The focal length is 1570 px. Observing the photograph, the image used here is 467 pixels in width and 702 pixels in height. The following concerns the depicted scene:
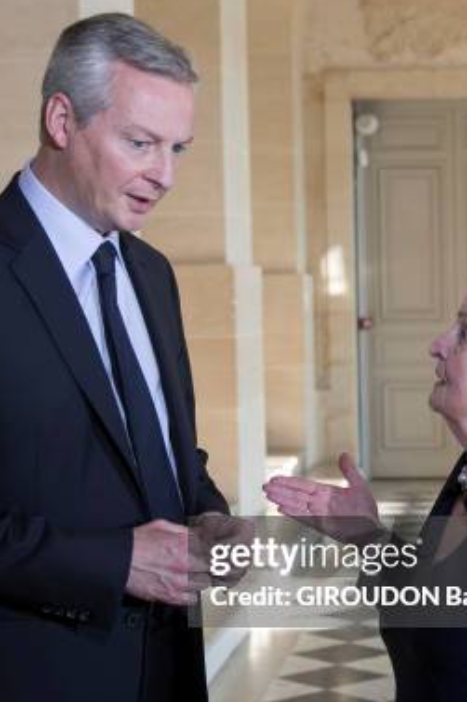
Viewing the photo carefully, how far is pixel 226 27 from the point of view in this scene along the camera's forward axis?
9309 millimetres

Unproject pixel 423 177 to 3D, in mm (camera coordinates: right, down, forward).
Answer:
(1644, -1499, 13634)

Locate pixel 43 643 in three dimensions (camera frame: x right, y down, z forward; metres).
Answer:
(-0.27, 0.41, 2.24)

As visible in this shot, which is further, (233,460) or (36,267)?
(233,460)

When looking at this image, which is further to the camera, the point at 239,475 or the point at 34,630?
the point at 239,475

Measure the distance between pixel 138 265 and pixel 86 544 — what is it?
0.57 metres

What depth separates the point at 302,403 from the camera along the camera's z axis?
1266 centimetres

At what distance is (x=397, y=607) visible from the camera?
2457 millimetres

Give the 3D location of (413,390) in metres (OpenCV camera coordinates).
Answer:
(1.59, 0.34, 13.79)

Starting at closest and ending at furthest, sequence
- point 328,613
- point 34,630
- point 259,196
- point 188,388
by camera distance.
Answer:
point 34,630, point 188,388, point 328,613, point 259,196

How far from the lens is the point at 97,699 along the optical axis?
2.27m

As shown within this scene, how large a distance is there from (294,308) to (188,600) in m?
10.4

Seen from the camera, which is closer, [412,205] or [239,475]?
[239,475]

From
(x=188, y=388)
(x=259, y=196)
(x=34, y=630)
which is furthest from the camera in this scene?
(x=259, y=196)

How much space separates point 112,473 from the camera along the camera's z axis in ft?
7.45

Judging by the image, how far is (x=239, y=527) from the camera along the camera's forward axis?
2.36 meters

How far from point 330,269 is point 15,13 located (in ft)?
26.7

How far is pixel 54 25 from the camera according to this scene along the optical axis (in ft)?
18.2

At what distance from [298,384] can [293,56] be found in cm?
264

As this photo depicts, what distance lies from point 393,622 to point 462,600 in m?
0.14

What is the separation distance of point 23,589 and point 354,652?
5151 mm

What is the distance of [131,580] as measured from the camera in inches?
86.2

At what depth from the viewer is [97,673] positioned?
2.27 meters
